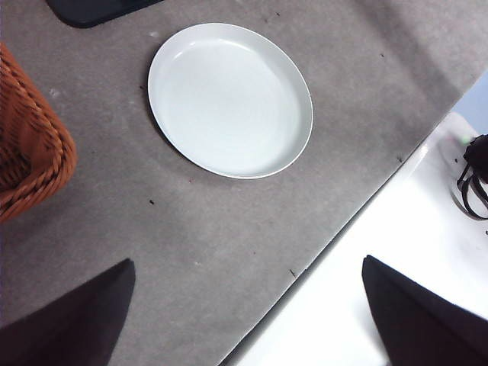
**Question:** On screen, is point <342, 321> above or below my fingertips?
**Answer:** below

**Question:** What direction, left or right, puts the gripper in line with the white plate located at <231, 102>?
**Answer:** left

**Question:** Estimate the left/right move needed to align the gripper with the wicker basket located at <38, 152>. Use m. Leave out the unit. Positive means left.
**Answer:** 0.166

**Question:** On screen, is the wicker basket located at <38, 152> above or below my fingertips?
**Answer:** above

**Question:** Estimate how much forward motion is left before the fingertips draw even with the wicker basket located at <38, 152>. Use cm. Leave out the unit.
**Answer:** 15.8

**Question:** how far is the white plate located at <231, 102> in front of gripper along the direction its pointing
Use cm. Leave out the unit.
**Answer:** 29.4

